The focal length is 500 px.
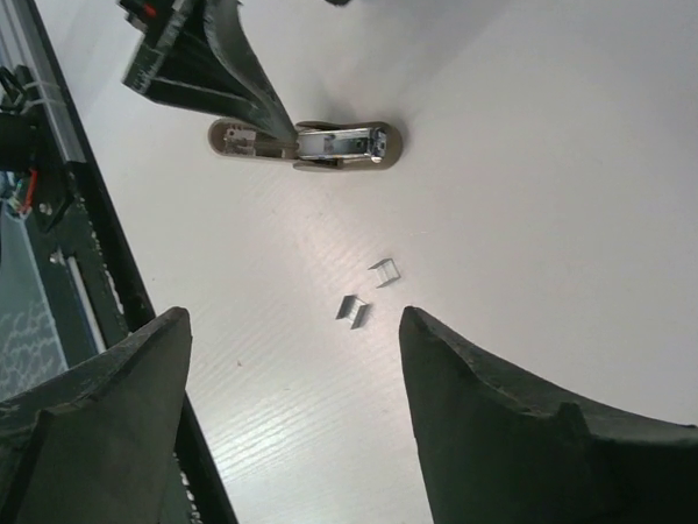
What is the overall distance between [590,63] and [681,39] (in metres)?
0.033

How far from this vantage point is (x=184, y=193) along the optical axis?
39.5 centimetres

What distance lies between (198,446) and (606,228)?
0.331 meters

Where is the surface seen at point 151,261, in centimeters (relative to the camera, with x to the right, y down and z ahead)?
(-17.2, 0.0, 42.0)

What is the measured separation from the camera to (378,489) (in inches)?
11.88

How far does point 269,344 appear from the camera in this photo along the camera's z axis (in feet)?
1.142

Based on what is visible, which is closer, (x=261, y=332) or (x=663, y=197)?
(x=663, y=197)

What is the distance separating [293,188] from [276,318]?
0.296 feet

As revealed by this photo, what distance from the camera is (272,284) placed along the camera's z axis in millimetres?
345

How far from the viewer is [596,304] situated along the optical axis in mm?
238

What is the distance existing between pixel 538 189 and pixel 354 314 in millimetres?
124

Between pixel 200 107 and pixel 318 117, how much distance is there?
0.098 metres

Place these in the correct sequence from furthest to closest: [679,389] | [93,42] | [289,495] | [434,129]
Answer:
[93,42] > [289,495] > [434,129] > [679,389]

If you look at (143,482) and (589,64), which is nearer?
(143,482)

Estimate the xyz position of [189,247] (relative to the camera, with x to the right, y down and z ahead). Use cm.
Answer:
(-12.9, -1.2, 39.3)

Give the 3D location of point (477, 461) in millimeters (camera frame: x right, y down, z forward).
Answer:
(22, 34, 88)

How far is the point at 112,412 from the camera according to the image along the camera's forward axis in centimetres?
8.1

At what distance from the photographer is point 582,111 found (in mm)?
240

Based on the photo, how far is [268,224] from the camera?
34.6cm

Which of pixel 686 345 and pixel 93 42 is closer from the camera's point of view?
pixel 686 345

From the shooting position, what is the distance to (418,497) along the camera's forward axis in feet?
0.945

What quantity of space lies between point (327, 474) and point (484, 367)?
0.834 ft

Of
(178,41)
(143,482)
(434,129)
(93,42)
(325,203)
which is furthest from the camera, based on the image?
(93,42)
